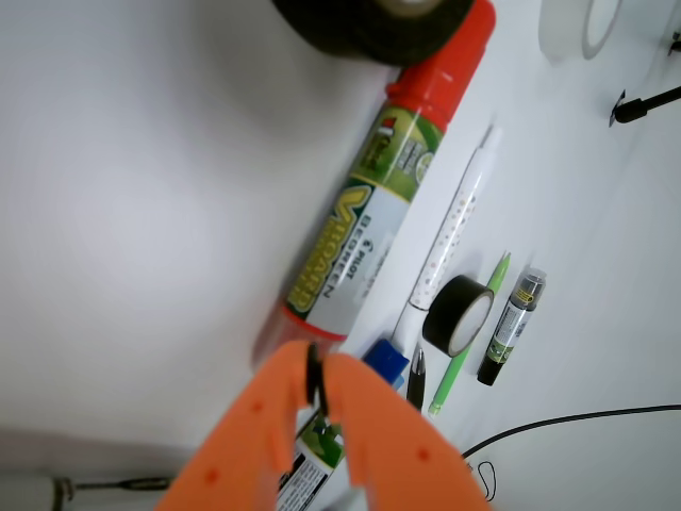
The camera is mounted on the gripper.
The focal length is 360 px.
- excess range of the brown tape at pixel (460, 315) relative to the black tape at pixel (371, 21): 124 millimeters
- distance camera to the spot at pixel (304, 114): 88 millimeters
- measured depth of the white tape at pixel (579, 28): 144 millimeters
- the spot at pixel (137, 234) distance to camera: 73 millimeters
- the spot at pixel (662, 73) range from camera: 405 millimeters
- lens-to-spot at pixel (190, 37) distance: 65 millimeters
